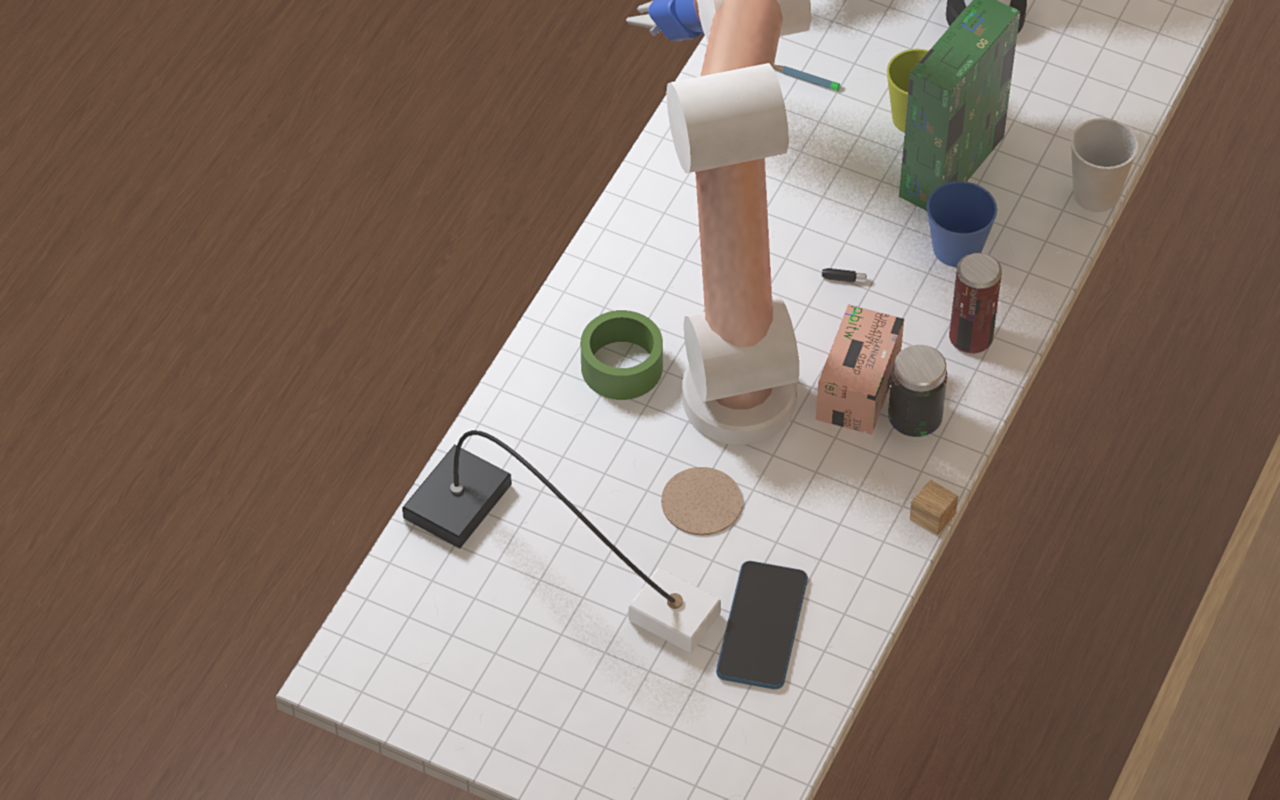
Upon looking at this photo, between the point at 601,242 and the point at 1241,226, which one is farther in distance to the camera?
the point at 1241,226

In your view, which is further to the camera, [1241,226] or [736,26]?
[1241,226]

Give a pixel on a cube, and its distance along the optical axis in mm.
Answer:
(933, 507), 3835 mm

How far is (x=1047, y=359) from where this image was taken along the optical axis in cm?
519.7

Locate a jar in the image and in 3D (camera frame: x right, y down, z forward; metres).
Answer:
(917, 391), at (0.319, -0.010, 3.870)

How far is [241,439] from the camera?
16.763 feet

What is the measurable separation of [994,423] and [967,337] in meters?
0.111

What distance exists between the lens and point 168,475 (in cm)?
507.0

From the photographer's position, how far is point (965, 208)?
161.39 inches

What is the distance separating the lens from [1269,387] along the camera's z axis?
5.164 meters

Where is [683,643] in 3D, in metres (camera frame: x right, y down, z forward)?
(0.049, 0.272, 3.755)

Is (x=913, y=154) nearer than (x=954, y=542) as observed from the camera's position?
Yes

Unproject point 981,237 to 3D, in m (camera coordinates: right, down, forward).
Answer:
(0.411, -0.195, 4.043)

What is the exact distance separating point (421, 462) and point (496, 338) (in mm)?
260

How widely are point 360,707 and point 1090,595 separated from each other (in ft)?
5.104

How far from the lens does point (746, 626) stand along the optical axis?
12.387 ft

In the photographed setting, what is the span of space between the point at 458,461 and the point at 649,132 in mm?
593

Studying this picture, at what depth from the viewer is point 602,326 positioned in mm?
3990

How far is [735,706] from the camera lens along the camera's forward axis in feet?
12.214
